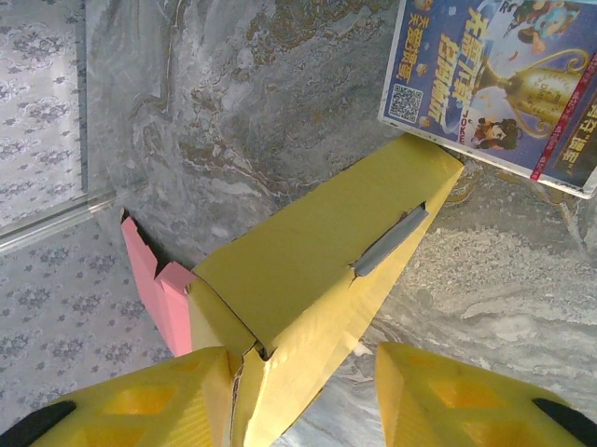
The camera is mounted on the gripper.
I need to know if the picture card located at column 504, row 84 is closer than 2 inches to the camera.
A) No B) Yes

A

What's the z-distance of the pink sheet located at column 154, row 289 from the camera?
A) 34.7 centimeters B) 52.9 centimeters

B

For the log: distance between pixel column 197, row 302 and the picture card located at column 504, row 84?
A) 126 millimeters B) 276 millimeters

A

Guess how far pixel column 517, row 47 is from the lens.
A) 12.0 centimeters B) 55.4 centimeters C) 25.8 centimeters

A

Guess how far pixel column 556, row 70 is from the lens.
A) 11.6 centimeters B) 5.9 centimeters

A

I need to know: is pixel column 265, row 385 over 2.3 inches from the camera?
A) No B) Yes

B

